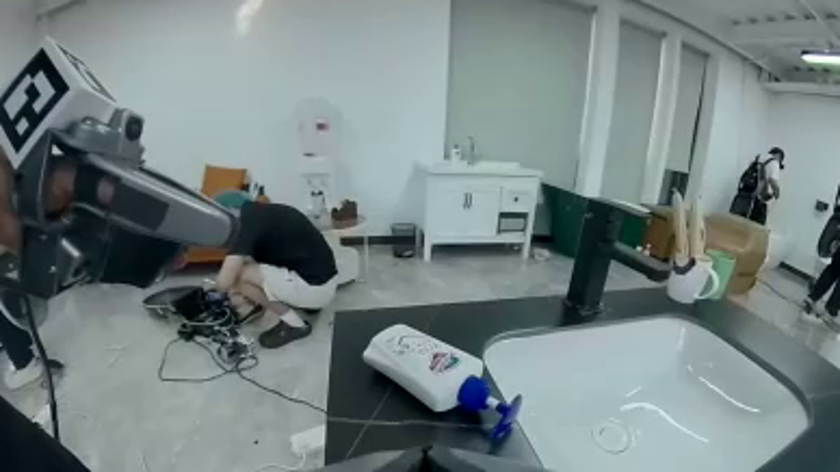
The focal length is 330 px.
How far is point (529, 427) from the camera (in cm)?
45.3
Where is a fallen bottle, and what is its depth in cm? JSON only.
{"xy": [423, 362], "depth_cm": 31.8}
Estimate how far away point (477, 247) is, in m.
3.215
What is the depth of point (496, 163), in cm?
297.9
